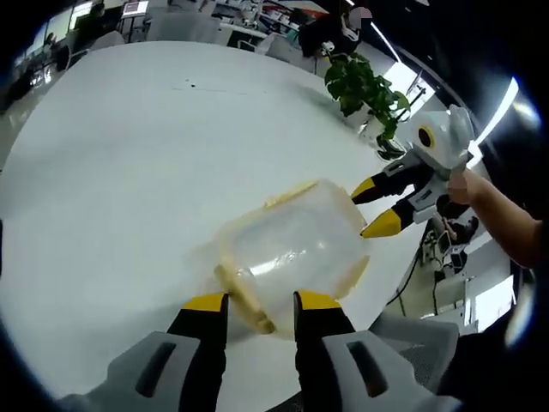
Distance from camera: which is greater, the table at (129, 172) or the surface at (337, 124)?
the surface at (337, 124)

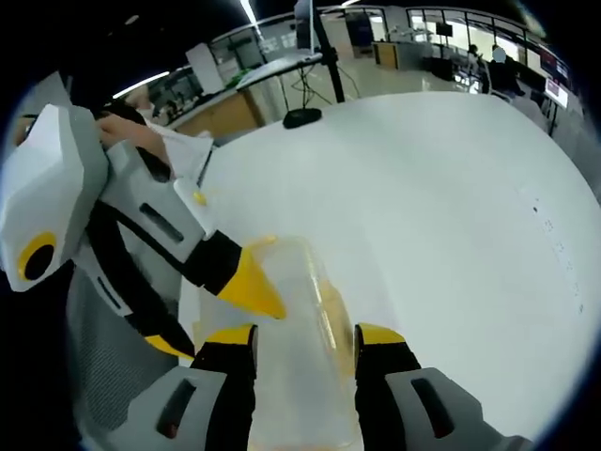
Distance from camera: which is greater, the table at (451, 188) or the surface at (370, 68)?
the surface at (370, 68)

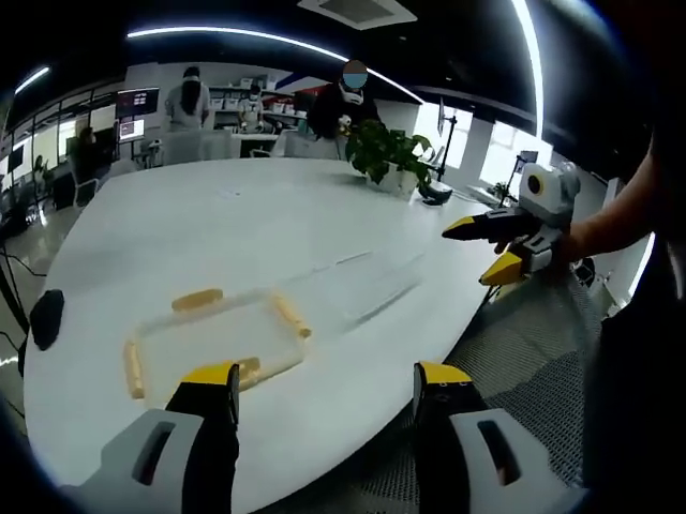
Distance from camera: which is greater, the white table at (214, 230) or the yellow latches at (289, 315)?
the white table

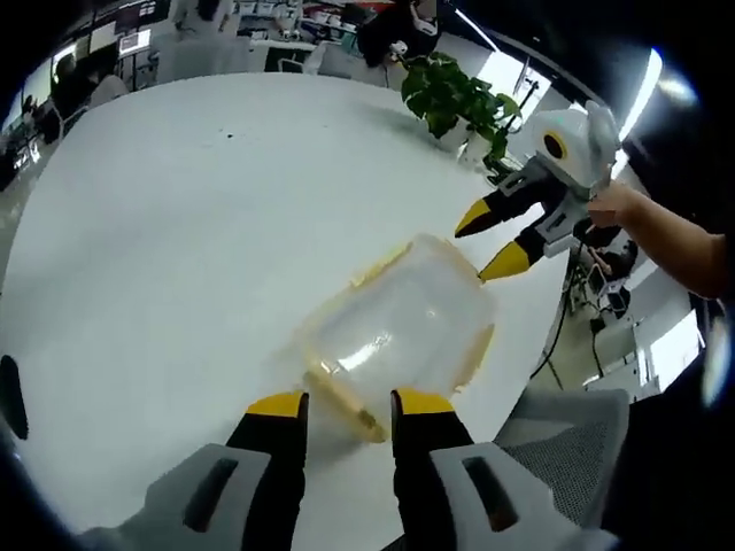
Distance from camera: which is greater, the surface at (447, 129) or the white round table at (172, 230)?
the surface at (447, 129)

